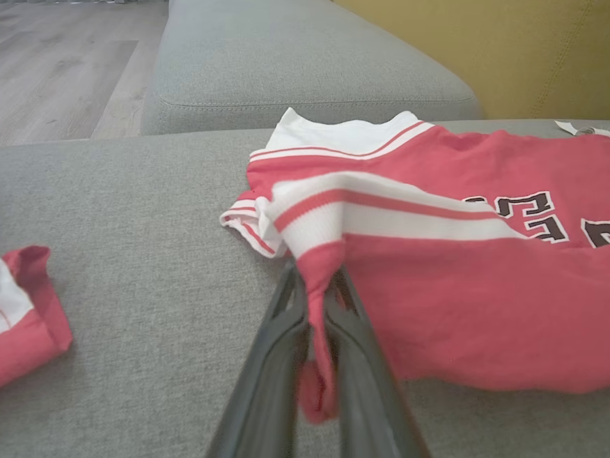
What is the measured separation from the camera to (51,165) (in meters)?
0.266

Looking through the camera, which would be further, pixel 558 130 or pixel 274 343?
pixel 558 130

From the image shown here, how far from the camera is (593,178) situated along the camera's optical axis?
0.844ft

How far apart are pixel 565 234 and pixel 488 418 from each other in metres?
0.130

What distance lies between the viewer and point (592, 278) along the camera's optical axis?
15.7 centimetres

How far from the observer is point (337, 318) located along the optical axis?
0.260 feet

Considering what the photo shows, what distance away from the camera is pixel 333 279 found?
95 mm

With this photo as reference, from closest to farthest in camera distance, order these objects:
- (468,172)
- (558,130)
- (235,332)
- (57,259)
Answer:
(235,332) → (57,259) → (468,172) → (558,130)

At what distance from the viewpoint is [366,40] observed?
661 mm

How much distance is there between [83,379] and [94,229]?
0.096 metres

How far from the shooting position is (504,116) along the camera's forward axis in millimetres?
593

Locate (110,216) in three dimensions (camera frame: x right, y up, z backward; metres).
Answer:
(-0.119, 0.008, -0.210)

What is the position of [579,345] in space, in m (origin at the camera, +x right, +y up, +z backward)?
(0.106, -0.045, -0.124)

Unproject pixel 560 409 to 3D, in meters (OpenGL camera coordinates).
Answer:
(0.105, -0.074, -0.131)

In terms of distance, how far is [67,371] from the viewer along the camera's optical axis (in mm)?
135

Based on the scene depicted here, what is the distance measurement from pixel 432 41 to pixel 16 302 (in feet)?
2.821

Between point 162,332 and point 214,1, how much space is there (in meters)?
1.014

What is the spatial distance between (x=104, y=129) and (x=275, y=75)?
84.5cm

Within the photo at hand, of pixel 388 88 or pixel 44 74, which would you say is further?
pixel 44 74

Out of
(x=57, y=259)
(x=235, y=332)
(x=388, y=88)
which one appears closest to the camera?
(x=235, y=332)

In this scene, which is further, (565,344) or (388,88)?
(388,88)

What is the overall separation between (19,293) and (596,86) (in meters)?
0.739

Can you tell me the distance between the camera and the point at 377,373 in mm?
66
